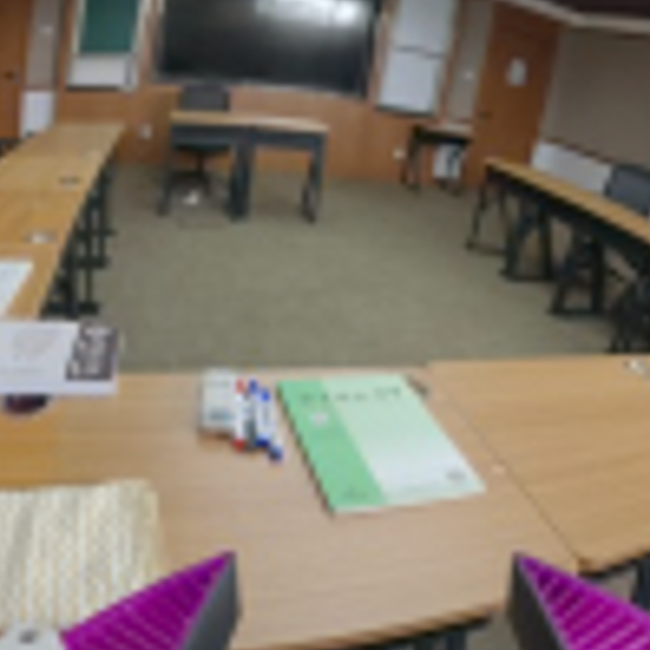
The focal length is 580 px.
Estimate the camera's range to point 535,49.

About 6.32 meters

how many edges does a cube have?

12 edges.

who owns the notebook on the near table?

Can't tell from the photo.

depth of the dark screen at 272,22

About 5.26 meters

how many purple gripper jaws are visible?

Two purple jaws are visible.

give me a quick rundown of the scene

It's a classroom or meeting room with wood-topped tables arranged around an open carpeted floor. The near table holds some stationery and a cream cloth-like item, with the gripper's jaws showing at the bottom edge. At the far end there's a desk with a chair, in front of a big wall-mounted display.

what depth is the cream folded towel at 9,548 at

About 0.48 meters

